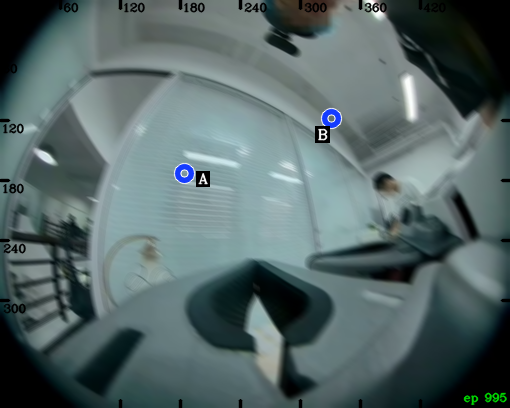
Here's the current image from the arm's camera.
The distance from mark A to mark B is 317.9 centimeters.
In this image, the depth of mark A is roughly 48.2 centimeters.
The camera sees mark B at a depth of 215.0 centimeters.
